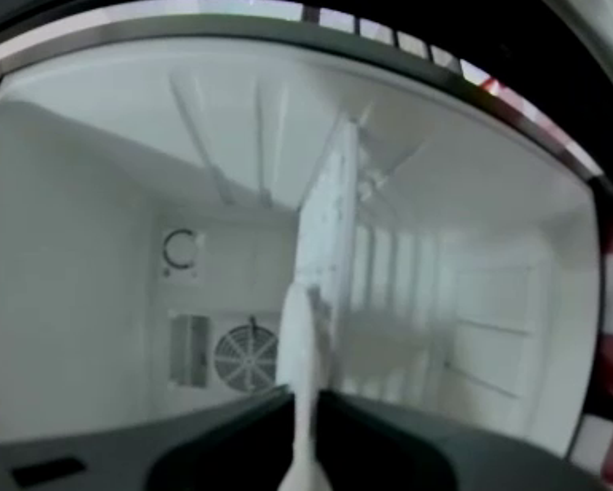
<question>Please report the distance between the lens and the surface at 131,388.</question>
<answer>It's roughly 19 centimetres from the lens.</answer>
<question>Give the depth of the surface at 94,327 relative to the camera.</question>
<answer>It's roughly 15 centimetres from the lens.</answer>
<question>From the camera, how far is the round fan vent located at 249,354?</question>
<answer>Close to 24 centimetres.</answer>
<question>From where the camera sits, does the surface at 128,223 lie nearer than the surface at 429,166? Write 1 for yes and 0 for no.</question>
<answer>0</answer>
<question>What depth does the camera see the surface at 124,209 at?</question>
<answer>Looks like 19 centimetres.</answer>
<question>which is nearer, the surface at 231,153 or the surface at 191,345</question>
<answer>the surface at 231,153</answer>
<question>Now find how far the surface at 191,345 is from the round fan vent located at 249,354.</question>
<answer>It's about 7 centimetres.</answer>
